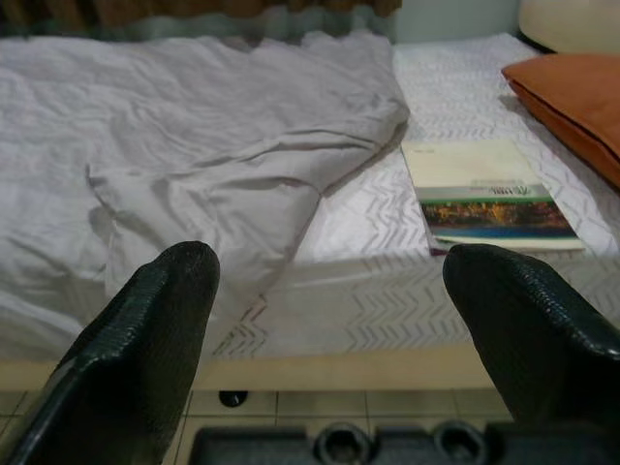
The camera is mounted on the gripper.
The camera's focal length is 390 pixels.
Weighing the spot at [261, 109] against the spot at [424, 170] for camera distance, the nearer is the spot at [424, 170].
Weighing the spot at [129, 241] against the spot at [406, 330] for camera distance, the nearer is the spot at [129, 241].
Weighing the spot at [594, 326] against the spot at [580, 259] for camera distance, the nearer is the spot at [594, 326].
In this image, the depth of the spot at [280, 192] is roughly 21.5 inches.
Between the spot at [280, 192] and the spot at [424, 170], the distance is 10.7 inches.
